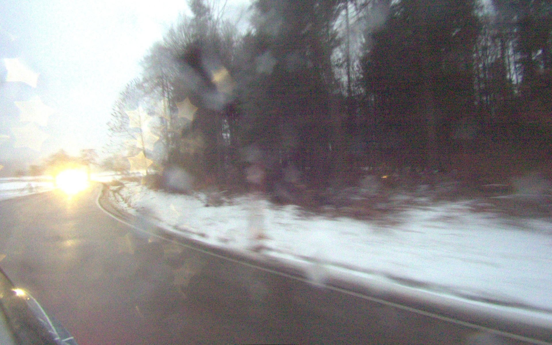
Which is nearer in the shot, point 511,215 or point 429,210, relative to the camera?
point 511,215

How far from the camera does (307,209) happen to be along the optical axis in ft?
35.4

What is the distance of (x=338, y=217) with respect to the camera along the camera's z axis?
9390 mm

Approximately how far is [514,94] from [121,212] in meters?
25.7

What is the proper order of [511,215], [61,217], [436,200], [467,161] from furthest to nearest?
[467,161] → [436,200] → [61,217] → [511,215]

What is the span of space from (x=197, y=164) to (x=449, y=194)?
16593 mm

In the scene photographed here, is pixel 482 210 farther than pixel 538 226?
Yes

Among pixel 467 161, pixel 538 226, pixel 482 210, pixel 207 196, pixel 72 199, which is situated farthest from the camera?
pixel 72 199

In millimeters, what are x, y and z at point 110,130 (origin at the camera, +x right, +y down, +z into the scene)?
(-18588, -4553, 33042)

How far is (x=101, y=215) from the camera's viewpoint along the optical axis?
12.1m

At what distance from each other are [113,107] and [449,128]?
3455 centimetres

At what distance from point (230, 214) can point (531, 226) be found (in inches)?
358

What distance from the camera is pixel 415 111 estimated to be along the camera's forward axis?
61.5 feet

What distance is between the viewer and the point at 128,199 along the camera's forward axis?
63.1 ft

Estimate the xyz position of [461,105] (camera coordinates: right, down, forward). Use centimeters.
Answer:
(1185, -400, 1791)

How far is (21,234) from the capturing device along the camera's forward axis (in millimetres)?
7796

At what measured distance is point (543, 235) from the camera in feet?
21.3

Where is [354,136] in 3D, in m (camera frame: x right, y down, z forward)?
(3.82, -1.54, 13.16)

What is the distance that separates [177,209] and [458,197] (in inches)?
477

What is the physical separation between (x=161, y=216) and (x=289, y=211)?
5572 mm

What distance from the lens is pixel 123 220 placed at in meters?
10.9

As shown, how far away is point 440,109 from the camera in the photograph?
17.8m

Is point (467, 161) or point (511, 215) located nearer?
point (511, 215)
